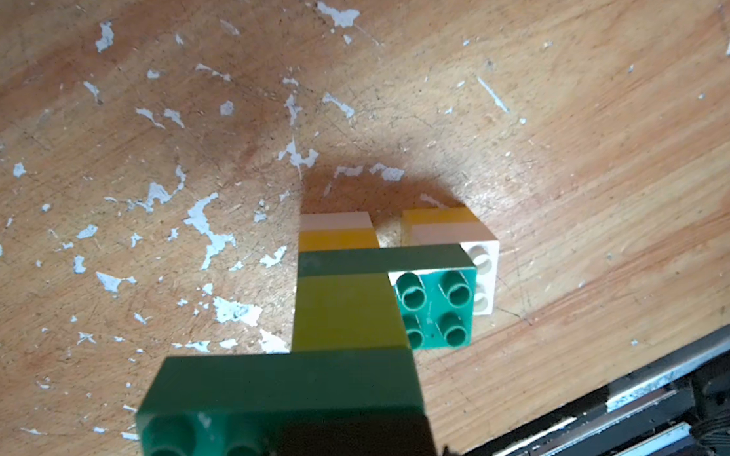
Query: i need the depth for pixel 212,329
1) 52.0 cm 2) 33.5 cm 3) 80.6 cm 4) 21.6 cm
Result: 4
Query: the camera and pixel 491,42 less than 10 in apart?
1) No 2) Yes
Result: 2
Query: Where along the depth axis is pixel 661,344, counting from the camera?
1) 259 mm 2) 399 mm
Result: 1
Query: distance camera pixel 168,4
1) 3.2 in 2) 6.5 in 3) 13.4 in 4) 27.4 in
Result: 2
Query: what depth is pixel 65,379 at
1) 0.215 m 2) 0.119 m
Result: 1
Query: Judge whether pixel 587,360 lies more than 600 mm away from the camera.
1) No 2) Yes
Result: 1
